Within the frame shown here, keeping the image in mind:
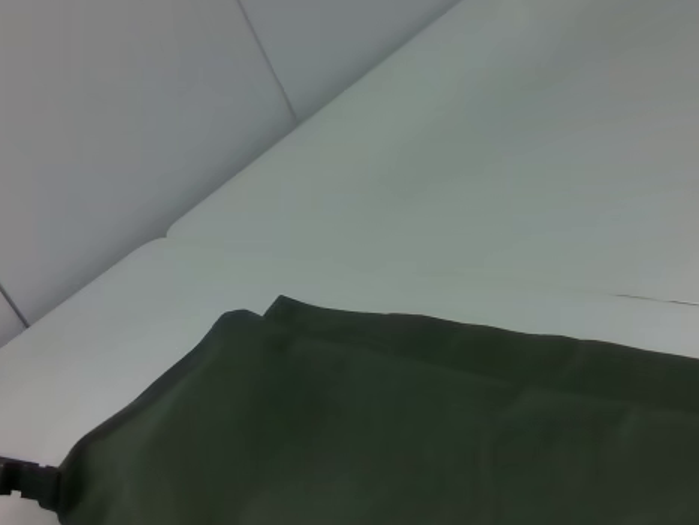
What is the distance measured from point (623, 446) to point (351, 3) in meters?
0.776

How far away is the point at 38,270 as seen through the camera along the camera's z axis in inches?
35.14

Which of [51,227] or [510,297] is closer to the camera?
[510,297]

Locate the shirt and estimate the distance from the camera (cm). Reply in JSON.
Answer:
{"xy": [442, 476], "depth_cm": 44.1}

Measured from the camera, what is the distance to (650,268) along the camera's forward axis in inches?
20.15

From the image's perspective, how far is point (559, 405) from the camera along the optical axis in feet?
1.467

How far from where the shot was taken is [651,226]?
0.548 m

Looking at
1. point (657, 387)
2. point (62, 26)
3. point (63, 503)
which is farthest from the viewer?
point (62, 26)

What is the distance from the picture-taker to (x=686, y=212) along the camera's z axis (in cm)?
54.2

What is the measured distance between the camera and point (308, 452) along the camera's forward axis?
19.81 inches

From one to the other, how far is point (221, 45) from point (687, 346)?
66.7 centimetres

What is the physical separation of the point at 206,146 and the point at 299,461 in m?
0.555

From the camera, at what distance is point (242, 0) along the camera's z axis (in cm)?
98.0

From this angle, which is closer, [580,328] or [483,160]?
[580,328]

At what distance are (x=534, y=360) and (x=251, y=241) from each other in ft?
1.243

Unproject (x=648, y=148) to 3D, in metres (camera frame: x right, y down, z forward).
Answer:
(0.205, -0.079, 0.632)

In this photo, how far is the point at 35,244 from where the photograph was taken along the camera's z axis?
34.87 inches

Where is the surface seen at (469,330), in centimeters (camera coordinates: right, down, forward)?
(7.0, 3.9, 53.5)
